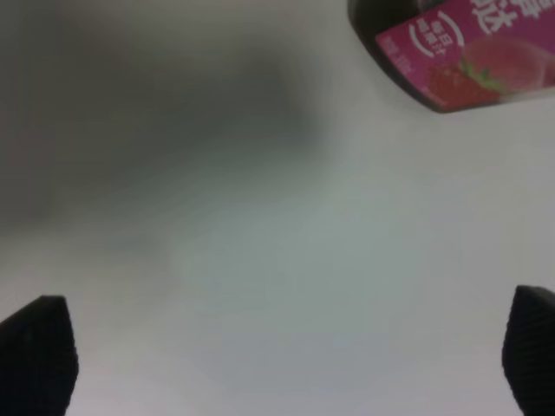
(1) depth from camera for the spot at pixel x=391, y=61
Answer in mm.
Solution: It's roughly 192 millimetres from the lens.
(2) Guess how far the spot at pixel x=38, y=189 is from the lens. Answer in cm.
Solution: The depth is 14.5 centimetres.
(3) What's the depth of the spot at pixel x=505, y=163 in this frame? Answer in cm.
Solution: The spot at pixel x=505, y=163 sits about 22.2 centimetres away.
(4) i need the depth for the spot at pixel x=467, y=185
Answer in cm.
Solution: The depth is 21.3 centimetres.
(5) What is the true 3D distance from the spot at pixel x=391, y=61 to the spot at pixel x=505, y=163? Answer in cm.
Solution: Looks like 7.1 centimetres.
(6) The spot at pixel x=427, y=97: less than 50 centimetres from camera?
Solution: yes
